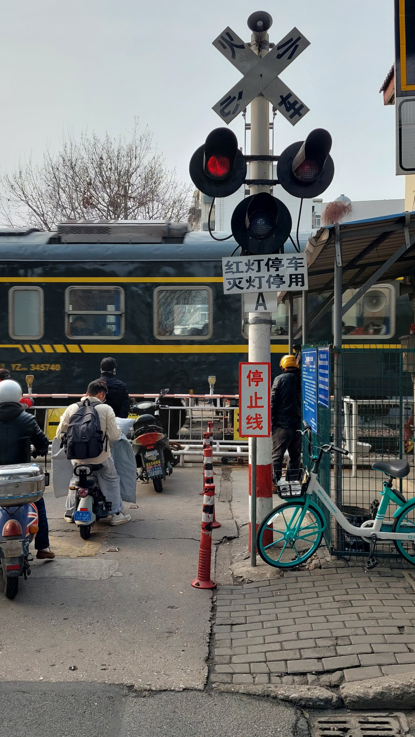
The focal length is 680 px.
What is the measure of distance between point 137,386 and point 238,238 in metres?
6.94

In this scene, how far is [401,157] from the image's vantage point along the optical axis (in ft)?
14.1

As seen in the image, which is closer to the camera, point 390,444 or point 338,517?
point 338,517

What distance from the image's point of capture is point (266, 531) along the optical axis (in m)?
6.27

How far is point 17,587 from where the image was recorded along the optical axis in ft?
18.6

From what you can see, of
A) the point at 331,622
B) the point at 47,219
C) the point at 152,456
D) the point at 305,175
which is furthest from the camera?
the point at 47,219

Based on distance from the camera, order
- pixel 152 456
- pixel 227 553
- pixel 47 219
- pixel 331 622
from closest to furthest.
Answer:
1. pixel 331 622
2. pixel 227 553
3. pixel 152 456
4. pixel 47 219

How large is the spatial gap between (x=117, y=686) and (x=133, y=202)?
25.9 m

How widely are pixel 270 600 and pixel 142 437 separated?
4.12 meters

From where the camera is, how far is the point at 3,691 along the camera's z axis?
417 cm

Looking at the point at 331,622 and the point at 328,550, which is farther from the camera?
the point at 328,550

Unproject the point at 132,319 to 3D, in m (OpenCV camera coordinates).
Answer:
(-1.38, -0.91, 12.60)

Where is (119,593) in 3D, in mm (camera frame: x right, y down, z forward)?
(-737, 1886, 5797)

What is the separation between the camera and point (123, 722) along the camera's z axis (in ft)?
12.6

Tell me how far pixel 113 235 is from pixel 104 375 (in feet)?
14.5

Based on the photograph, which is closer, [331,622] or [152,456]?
[331,622]

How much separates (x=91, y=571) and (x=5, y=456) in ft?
4.38

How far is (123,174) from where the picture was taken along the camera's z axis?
27.6 metres

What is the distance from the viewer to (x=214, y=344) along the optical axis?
12.5 metres

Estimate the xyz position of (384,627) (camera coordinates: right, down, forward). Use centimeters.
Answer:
(121, 177, 478)

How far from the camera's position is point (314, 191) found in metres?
5.79

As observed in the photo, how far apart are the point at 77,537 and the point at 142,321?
5.82 meters

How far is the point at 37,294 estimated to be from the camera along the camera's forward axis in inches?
501
